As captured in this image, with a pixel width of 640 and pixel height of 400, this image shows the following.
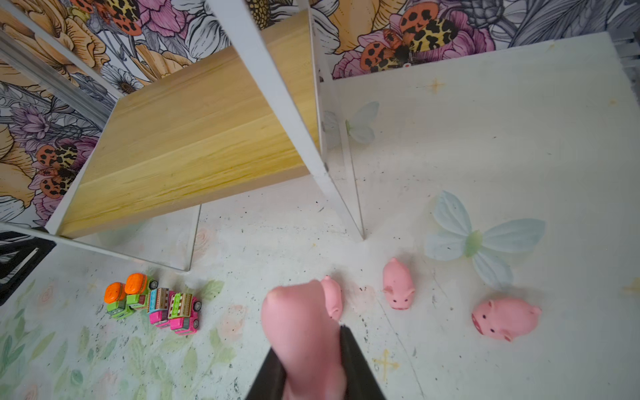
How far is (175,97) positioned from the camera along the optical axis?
26.3 cm

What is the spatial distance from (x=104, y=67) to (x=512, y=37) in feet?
2.823

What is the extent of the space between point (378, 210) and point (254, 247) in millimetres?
188

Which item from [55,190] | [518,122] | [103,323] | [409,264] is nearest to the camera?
[409,264]

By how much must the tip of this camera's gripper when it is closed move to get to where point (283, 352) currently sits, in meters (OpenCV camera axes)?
(-0.009, -0.007, -0.020)

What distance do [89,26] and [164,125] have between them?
470mm

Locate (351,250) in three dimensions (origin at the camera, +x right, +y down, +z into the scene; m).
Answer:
(0.050, 0.048, 0.292)

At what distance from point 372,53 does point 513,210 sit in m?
0.328

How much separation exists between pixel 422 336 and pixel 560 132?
278 millimetres

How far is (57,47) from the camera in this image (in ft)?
0.866

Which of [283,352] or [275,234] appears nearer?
[283,352]

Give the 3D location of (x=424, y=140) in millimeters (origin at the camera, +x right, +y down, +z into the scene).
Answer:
(158, -95, 319)

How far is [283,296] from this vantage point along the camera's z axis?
8.0 centimetres

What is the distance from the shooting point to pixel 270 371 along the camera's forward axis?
0.227 ft

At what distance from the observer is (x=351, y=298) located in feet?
0.884

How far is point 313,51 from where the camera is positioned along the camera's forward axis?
20.9cm

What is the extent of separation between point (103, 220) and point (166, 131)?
10.1cm

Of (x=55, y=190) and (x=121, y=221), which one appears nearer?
(x=121, y=221)

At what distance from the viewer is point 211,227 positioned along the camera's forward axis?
38.7 cm

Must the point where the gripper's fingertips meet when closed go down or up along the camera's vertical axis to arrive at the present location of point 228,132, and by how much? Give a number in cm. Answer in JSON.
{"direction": "up", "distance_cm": 11.7}

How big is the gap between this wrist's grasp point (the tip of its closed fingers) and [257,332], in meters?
0.228

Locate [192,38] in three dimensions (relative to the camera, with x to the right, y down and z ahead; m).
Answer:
(-0.241, -0.323, 0.446)

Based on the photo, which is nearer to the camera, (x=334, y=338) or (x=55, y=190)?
(x=334, y=338)

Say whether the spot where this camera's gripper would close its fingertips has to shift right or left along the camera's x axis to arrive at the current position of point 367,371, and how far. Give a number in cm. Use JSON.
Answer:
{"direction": "right", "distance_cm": 1.8}

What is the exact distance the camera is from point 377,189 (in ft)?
1.028

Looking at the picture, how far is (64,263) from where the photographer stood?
0.488 metres

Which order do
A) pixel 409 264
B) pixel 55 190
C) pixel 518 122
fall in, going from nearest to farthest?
pixel 409 264, pixel 518 122, pixel 55 190
